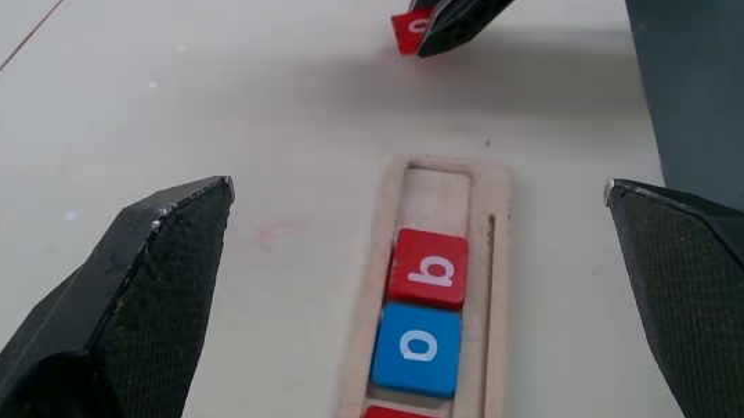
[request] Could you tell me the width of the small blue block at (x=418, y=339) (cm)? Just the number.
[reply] 3.0
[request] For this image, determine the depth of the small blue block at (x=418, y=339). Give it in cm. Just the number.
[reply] 20.6
